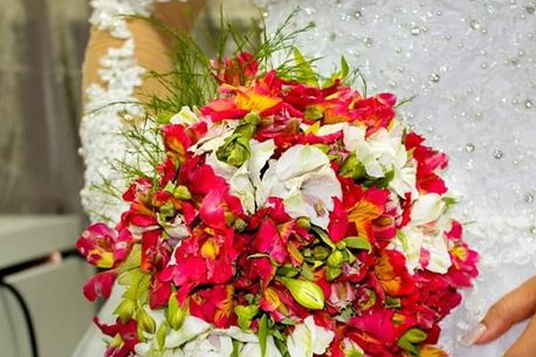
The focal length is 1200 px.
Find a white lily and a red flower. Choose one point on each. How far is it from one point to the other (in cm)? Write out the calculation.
White lily: at (302, 184), depth ≈ 79.6 cm
Red flower: at (104, 245), depth ≈ 85.1 cm
Gap in the image plane ≈ 14.9 cm
Depth gap = 85.1 - 79.6 = 5.5 cm
Straight-line distance = √(gap in the image plane² + depth gap²) = √(14.9² + 5.5²) = 15.9 cm
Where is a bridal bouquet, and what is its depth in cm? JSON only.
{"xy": [281, 265], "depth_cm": 79.0}
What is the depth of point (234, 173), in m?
0.793
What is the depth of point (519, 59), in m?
1.039
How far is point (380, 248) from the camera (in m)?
0.823
